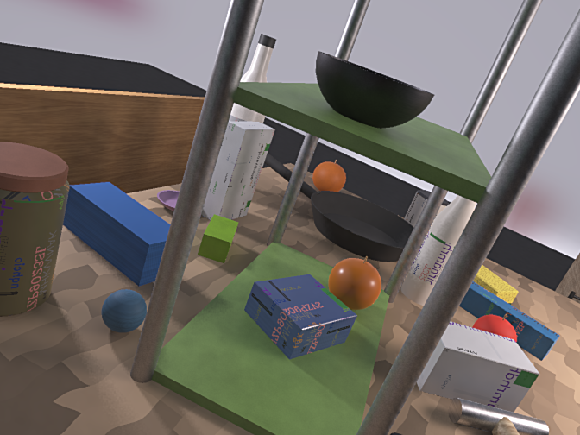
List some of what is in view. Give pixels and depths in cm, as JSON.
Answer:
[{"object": "jar", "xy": [6, 228], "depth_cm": 39.6}, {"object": "bowl", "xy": [368, 93], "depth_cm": 34.8}, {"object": "block", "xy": [117, 229], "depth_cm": 55.6}, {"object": "pan", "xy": [354, 220], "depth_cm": 102.0}]

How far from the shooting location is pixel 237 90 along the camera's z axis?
33.2cm

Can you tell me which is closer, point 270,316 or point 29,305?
point 29,305

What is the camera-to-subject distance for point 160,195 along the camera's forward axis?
77.8 centimetres

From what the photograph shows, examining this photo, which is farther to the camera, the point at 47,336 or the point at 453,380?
the point at 453,380

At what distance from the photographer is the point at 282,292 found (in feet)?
1.777

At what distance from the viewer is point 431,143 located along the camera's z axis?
1.368ft

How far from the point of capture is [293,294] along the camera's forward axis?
0.544 metres

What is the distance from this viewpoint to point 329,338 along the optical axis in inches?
21.07

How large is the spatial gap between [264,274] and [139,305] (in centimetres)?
22.3

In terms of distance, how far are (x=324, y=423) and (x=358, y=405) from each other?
0.053 m

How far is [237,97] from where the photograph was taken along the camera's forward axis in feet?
1.095

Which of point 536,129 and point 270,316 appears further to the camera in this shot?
point 270,316

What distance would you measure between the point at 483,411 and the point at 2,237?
1.676 ft

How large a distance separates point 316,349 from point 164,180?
0.770 metres

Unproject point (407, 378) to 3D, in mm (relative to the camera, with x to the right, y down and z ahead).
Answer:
(87, 118, 342)

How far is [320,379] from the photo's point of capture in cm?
49.0

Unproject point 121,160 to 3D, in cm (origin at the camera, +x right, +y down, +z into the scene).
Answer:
(-36.4, -12.4, 100.8)
